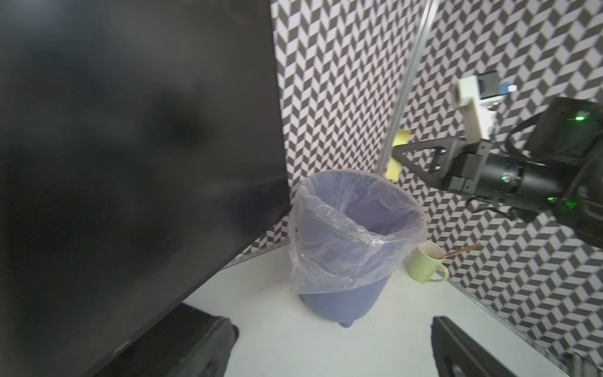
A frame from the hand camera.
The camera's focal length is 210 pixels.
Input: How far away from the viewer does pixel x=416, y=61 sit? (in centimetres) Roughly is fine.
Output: 68
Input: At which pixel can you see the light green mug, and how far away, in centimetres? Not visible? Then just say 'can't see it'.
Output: x=424, y=264, 59 cm
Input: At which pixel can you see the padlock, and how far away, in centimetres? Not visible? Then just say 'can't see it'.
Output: can't see it
